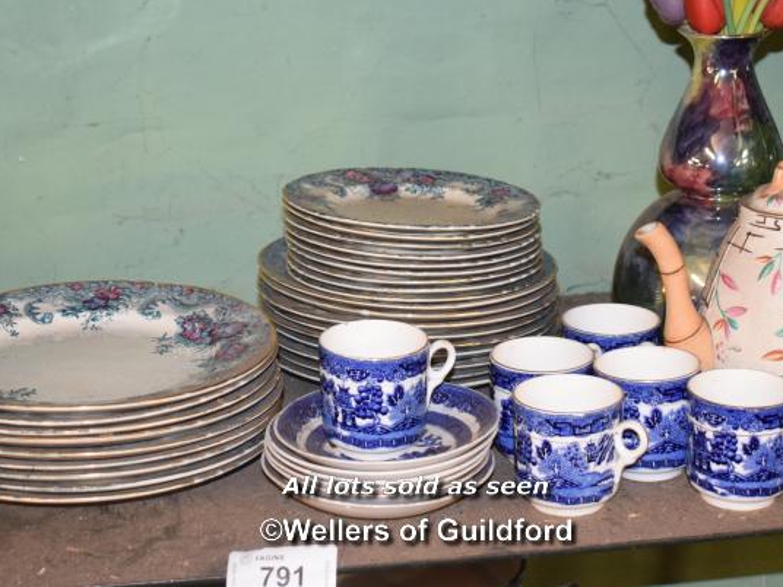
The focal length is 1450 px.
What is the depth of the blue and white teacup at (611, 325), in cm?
133.2
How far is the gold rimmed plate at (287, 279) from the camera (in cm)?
132.9
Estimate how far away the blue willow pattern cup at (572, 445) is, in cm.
114.5
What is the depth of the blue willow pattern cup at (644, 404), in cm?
119.8
